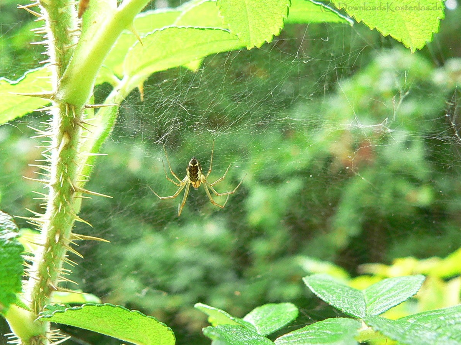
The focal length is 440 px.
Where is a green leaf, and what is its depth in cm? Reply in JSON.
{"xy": [112, 323], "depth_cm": 8.6}
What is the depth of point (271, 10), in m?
0.086
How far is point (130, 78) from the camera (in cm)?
11.2
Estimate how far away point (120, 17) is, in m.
0.078
